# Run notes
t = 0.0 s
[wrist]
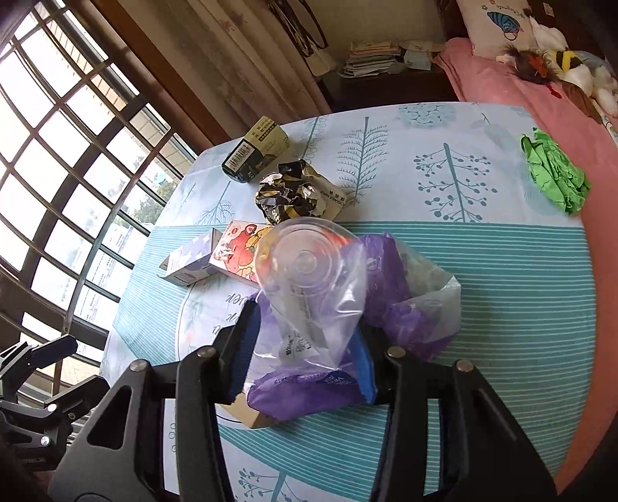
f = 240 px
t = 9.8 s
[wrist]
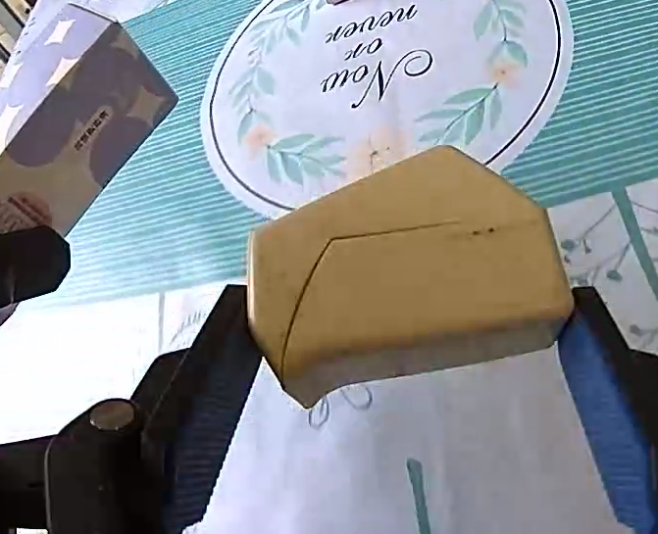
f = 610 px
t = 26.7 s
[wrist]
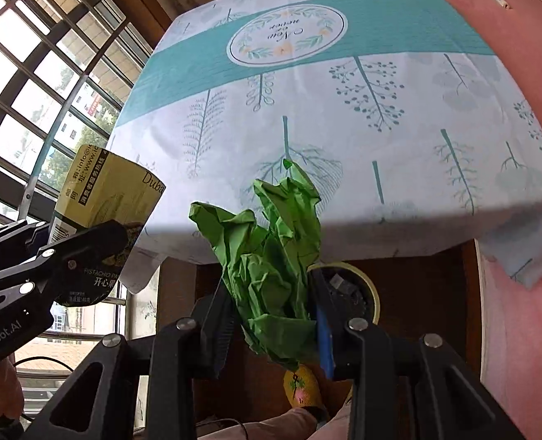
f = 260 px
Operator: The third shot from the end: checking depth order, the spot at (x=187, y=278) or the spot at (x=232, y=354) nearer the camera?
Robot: spot at (x=232, y=354)
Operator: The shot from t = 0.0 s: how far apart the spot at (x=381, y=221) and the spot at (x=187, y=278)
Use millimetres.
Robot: 227
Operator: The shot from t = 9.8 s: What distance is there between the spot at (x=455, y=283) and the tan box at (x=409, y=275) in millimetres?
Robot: 9
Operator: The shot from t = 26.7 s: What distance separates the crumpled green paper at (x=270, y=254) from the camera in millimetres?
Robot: 102
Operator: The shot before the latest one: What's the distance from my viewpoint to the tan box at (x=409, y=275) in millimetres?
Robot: 110
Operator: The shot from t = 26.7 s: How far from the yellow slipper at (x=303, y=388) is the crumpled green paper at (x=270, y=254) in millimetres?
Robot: 786
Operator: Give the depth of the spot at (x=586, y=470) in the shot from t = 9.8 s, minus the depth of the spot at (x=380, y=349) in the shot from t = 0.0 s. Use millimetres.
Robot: 106
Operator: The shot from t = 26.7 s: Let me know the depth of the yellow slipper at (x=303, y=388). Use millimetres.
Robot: 679
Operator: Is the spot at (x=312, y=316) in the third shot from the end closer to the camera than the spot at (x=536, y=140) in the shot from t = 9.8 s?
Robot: Yes.
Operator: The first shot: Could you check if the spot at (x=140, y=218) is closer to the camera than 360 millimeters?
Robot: No.
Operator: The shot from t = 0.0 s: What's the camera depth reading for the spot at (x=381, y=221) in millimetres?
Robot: 202
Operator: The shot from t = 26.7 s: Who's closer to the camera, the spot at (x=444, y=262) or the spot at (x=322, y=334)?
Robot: spot at (x=322, y=334)
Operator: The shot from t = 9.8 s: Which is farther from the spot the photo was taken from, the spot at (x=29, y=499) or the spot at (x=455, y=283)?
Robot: spot at (x=455, y=283)
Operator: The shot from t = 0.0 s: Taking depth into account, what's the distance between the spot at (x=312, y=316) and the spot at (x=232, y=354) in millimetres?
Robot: 39
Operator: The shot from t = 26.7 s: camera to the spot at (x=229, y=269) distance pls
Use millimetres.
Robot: 100
